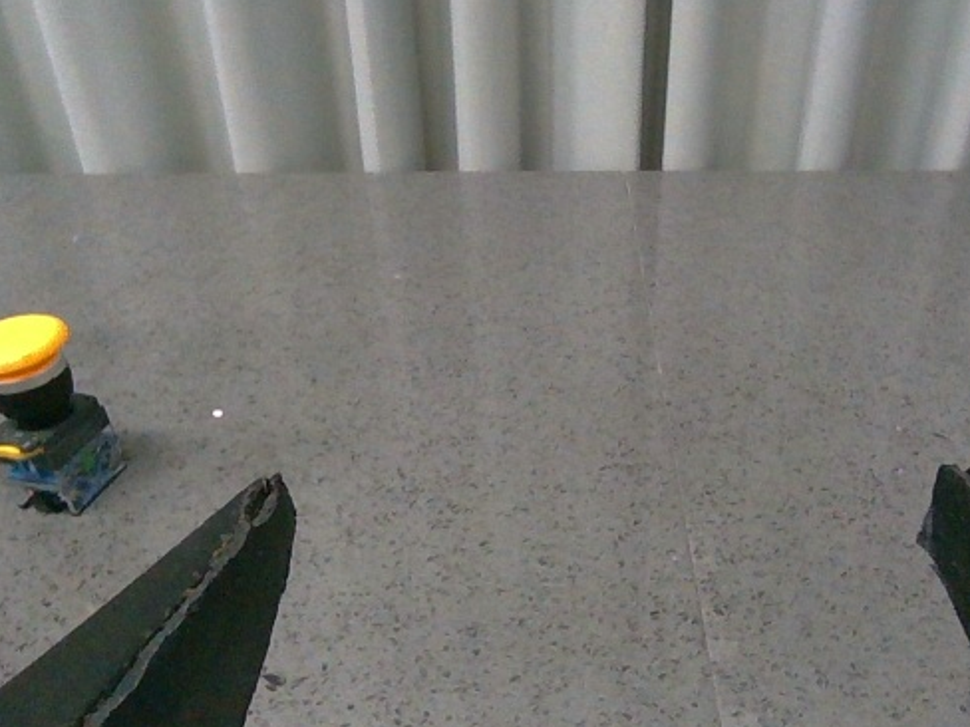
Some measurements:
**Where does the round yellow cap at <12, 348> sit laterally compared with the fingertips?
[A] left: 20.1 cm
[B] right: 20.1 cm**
[A]

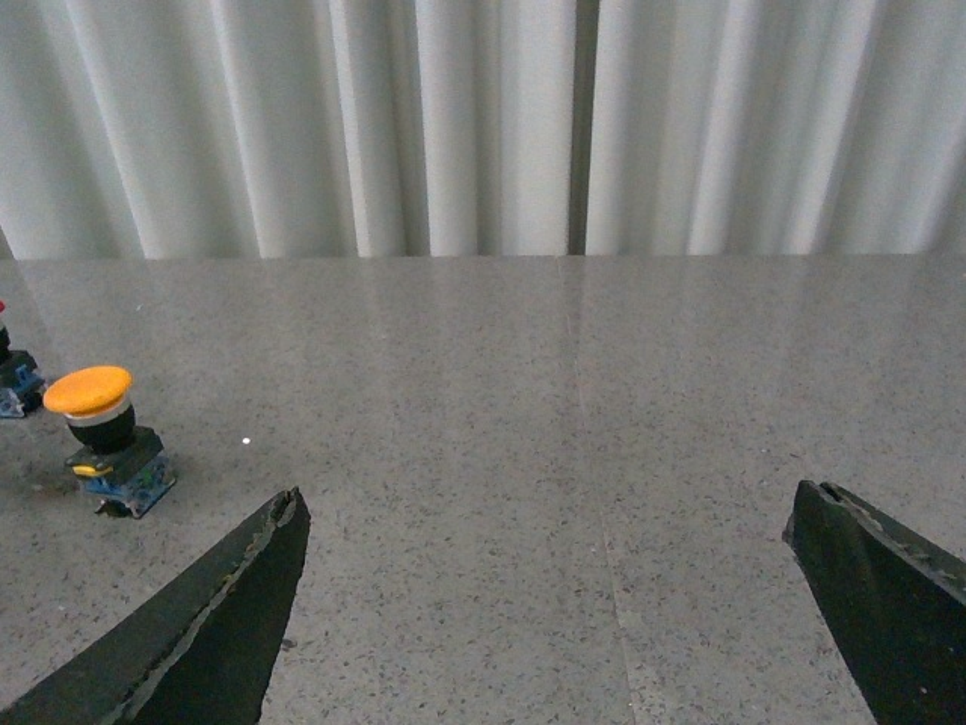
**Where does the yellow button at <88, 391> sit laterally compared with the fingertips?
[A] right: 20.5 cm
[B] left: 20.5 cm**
[B]

